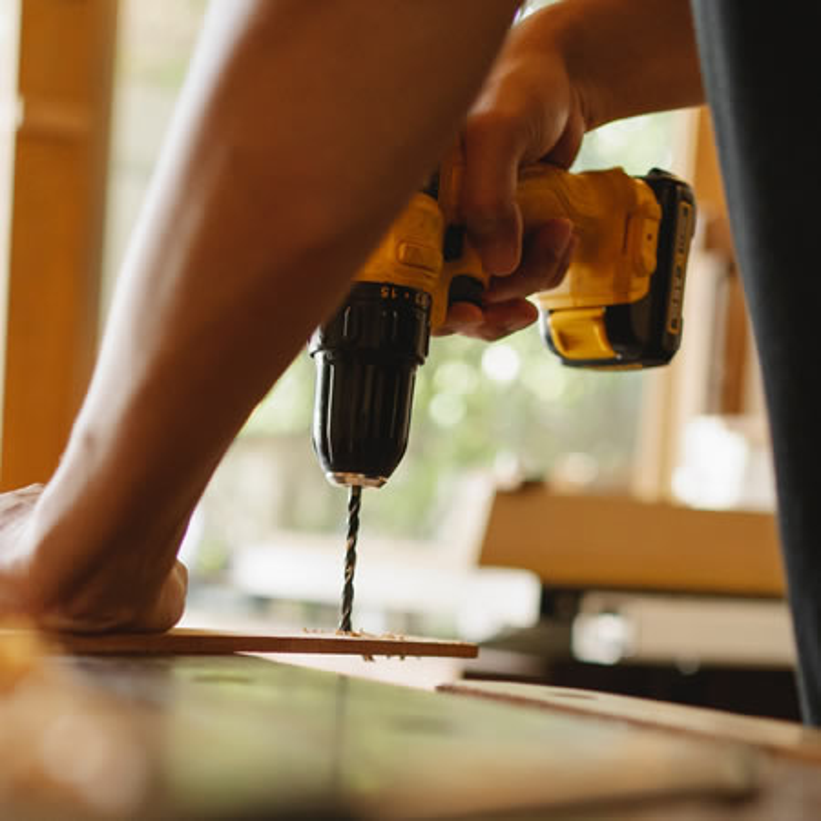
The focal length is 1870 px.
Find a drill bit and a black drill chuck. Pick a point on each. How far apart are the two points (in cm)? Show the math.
Drill bit: pixel (351, 559), depth ≈ 78.8 cm
Black drill chuck: pixel (367, 380), depth ≈ 75.3 cm
Gap in the image plane ≈ 7.5 cm
Depth gap = 78.8 - 75.3 = 3.5 cm
Total distance = √(gap in the image plane² + depth gap²) = √(7.5² + 3.5²) = 8.3 cm
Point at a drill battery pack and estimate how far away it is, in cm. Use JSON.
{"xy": [626, 309], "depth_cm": 93.9}
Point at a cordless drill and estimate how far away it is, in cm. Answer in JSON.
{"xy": [451, 270], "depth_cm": 81.1}
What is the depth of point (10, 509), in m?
0.70
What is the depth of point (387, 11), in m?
0.57
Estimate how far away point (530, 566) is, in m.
1.41
